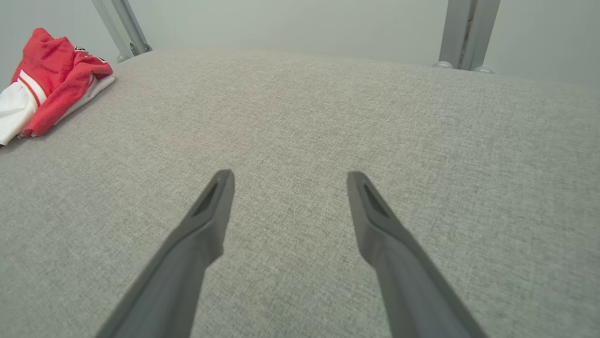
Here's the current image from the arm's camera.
How much distance separates the camera from the spot at (449, 267)? Answer: 5.4 in
How much distance separates the camera from the spot at (458, 264)? Answer: 5.4 in
How much distance separates the camera from the spot at (406, 323)? Answer: 2.6 in
How much distance separates the camera from the garment at pixel (37, 90)? Answer: 12.4 in
How much distance separates the camera from the spot at (542, 150)? Answer: 7.2 in
How much distance separates the camera from the spot at (288, 163)? Answer: 8.0 in
